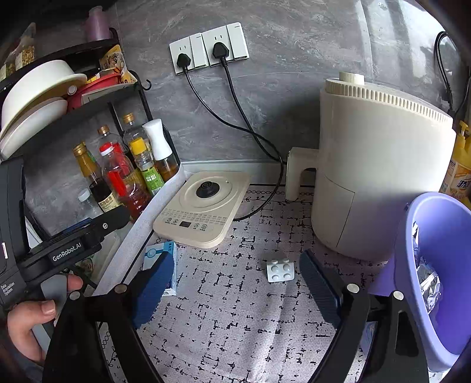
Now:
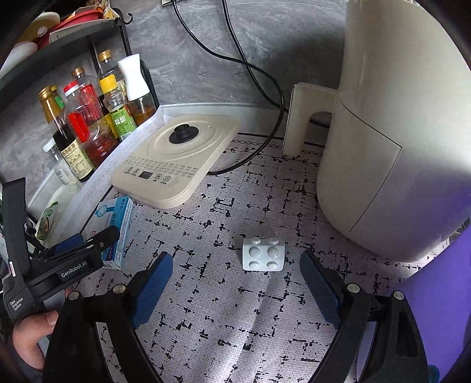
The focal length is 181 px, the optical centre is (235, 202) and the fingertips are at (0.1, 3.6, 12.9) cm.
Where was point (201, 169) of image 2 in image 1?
[229, 218]
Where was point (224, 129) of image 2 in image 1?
[239, 183]
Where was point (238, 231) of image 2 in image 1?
[261, 258]
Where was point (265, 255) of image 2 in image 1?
[282, 270]
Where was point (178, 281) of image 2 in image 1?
[224, 296]
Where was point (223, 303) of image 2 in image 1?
[258, 305]
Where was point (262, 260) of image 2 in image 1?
[280, 273]
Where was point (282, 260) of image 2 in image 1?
[293, 272]
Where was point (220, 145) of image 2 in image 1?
[239, 197]
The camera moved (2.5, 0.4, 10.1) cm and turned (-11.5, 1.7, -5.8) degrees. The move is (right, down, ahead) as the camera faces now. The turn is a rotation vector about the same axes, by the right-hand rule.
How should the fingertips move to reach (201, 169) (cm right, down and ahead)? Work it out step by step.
Same point in image 1: (229, 218)
Lens distortion: small
Corrected for the turn = (229, 218) rotated by (11.5, -1.7, 5.8) degrees = (224, 181)
Parallax in x = 224 - 201 = 23 px
Pixels from centre = 224 - 235 = -11 px
Depth = (focal length × move right - pixels from centre × move ahead) / parallax = (181 × 2.5 - (-11) × 10.1) / 23 = (452.5 - (-111.1)) / 23 = 563.6 / 23 = 24.5 cm
Right of the camera = (x - centre x) × depth / focal length = (201 - 235) × 24.5 / 181 = -4.6 cm
Down from the camera = (y - centre y) × depth / focal length = (169 - 202) × 24.5 / 181 = -4.5 cm
Offset = (right, down, depth) - fingertips = (-4.6, -4.5, 24.5) - (0.1, 3.6, 12.9) = (-4.7, -8.1, 11.6) cm
Between the fingers? no
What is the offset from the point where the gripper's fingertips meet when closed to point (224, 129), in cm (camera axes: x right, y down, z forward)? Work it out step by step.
Same point in image 1: (239, 183)
Lens distortion: too large to triangulate
Estimated depth ≈ 30.4 cm
Right of the camera ≈ -1.9 cm
Down from the camera ≈ -12.9 cm
Offset = (right, down, depth) - fingertips = (-1.9, -12.9, 30.4) - (0.1, 3.6, 12.9) = (-2.0, -16.5, 17.5) cm
Between the fingers? no
